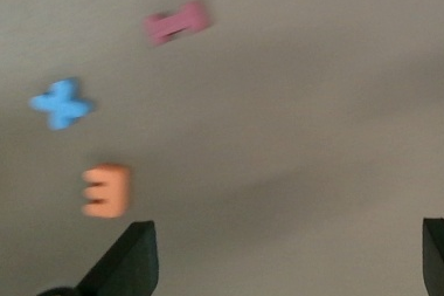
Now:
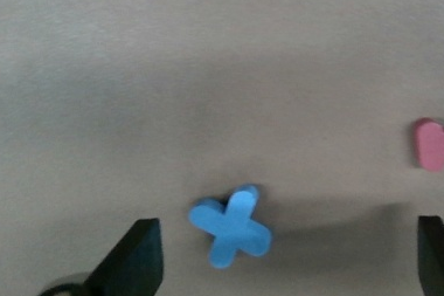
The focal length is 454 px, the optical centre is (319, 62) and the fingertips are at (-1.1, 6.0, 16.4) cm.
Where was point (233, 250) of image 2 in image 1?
[63, 117]
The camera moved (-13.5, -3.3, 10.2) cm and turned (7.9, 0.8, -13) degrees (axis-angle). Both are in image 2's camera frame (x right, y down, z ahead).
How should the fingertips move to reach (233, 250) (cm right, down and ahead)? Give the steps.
In image 1: (63, 117)
Lens distortion: small
Corrected for the turn = (63, 117) rotated by (-7.9, -0.8, 13) degrees = (37, 120)
Disparity in x = 37 - 233 = -196 px
Pixels from centre = 37 - 319 = -282 px
Depth = (focal length * move right - pixels from centre * move ahead) / disparity = (454 * (-13.5) - (-282) * 10.2) / (-196) = (-6129 - (-2876.4)) / (-196) = -3252.6 / (-196) = 16.6 cm
Right of the camera = (x - centre x) * depth / focal length = (233 - 319) * 16.6 / 454 = -3.1 cm
Down from the camera = (y - centre y) * depth / focal length = (250 - 62) * 16.6 / 454 = 6.9 cm
From the fingertips = (right, down, depth) - fingertips = (-3.1, 6.9, 16.6) - (-1.1, 6.0, 16.4) = (-2.0, 0.9, 0.2) cm
Is that point where the fingertips would close? maybe
